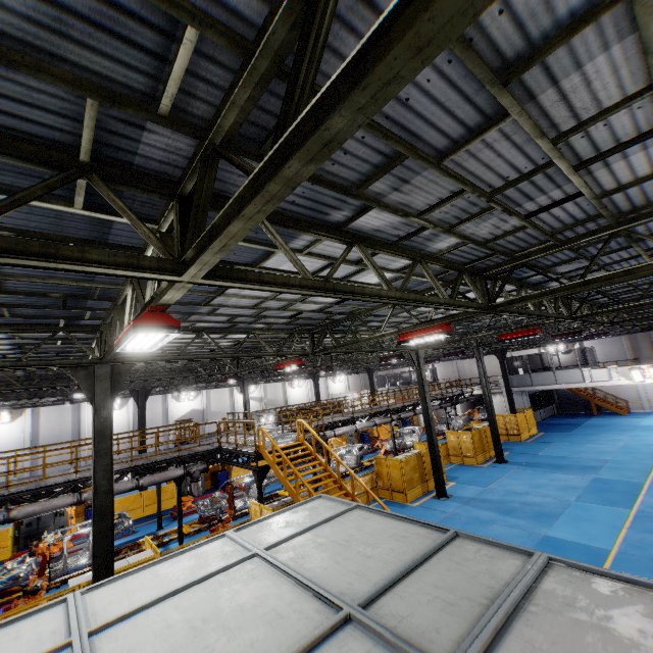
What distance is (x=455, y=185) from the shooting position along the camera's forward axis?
4570 millimetres

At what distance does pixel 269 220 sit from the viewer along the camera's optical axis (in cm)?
456

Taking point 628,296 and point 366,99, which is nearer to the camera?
point 366,99

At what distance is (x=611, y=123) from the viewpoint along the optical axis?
3.73 meters

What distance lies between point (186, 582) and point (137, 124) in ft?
16.8

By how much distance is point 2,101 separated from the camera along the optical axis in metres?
2.59

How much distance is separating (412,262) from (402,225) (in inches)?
55.5

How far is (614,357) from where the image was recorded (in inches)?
1394

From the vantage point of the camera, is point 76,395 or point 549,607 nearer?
point 549,607

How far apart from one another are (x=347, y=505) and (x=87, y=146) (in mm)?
6285

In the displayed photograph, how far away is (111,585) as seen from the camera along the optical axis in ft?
13.9

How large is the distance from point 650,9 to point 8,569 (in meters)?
22.7

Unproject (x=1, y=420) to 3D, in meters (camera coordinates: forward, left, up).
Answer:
(28.97, 28.83, -8.37)

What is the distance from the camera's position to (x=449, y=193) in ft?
15.6

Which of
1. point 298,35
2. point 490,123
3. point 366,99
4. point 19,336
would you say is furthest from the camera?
point 19,336

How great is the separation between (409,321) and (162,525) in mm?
17910

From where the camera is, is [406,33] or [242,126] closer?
[406,33]

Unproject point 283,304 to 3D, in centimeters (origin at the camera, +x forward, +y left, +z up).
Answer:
(973, 129, 65)

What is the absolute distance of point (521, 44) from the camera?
8.71 feet

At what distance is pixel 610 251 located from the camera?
852cm

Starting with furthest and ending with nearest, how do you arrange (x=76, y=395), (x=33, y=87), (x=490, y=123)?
(x=76, y=395) > (x=490, y=123) > (x=33, y=87)

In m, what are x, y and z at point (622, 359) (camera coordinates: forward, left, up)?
(34.91, -31.69, -3.55)

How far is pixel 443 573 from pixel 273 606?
185 centimetres
